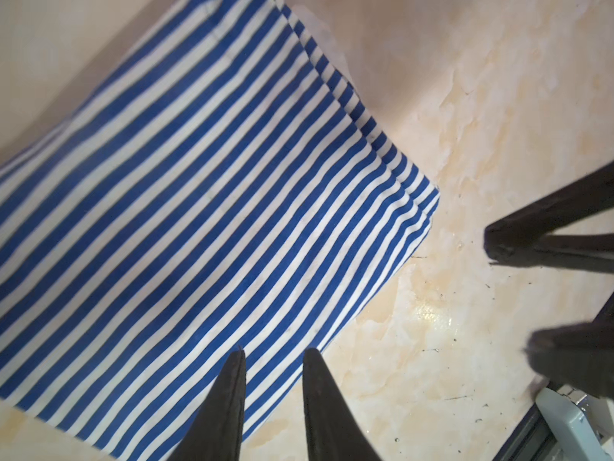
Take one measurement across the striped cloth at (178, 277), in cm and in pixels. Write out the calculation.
Actual size ≈ 19.4 cm
Edge pixels: (54, 128), (280, 399)
Size in pixels = sqrt((280 - 54)^2 + (399 - 128)^2) = 353 px
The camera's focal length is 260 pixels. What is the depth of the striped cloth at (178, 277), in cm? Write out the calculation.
Distance = focal length * actual size / size in pixels = 260 * 19.4 / 353 = 14.3 cm
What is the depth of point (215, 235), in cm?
14.4
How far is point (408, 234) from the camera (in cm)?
18.2
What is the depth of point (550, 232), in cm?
9.7
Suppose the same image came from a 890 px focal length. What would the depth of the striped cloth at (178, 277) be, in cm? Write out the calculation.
Distance = focal length * actual size / size in pixels = 890 * 19.4 / 353 = 48.9 cm
